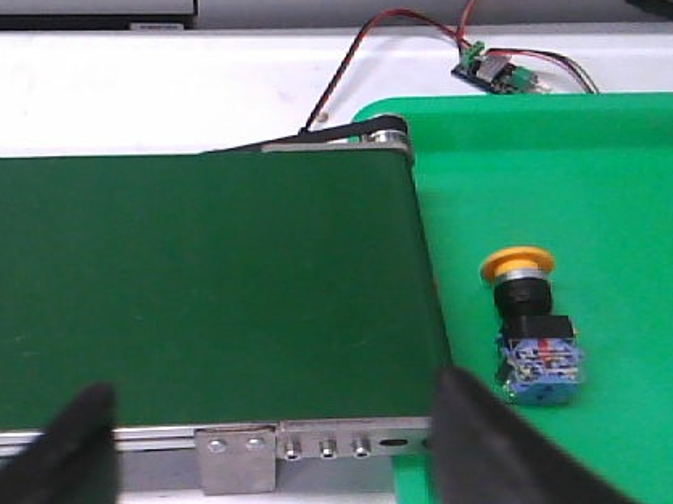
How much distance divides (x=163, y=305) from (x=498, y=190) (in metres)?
0.234

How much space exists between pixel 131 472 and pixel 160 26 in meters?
0.337

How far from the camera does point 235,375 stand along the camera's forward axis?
12.98 inches

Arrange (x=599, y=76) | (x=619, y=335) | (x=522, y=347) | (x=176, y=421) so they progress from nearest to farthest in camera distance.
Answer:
(x=176, y=421) → (x=522, y=347) → (x=619, y=335) → (x=599, y=76)

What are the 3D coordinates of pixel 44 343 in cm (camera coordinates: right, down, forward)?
(-12.3, 3.9, 32.8)

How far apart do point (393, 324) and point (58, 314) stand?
0.479ft

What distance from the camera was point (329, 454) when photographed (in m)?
0.325

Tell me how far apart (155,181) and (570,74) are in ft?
0.996

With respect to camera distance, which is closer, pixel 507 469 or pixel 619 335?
pixel 507 469

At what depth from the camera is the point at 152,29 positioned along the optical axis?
555 mm

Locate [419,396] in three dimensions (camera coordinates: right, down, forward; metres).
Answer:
(0.034, 0.059, 0.332)

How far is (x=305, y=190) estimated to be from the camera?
0.391 metres

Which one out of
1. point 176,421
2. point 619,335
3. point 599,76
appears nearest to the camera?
point 176,421

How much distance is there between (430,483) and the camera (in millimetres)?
349

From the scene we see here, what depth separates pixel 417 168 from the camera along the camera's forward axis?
1.624 ft

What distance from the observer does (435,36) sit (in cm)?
57.7

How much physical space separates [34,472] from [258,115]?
445 millimetres

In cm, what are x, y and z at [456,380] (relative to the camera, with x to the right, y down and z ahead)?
(1.6, 1.7, 11.0)

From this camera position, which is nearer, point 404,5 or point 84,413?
point 84,413

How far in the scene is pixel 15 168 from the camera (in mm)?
380

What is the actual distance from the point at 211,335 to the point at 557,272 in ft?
0.704

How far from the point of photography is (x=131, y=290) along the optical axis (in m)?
0.348

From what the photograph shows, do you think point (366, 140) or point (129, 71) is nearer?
point (366, 140)
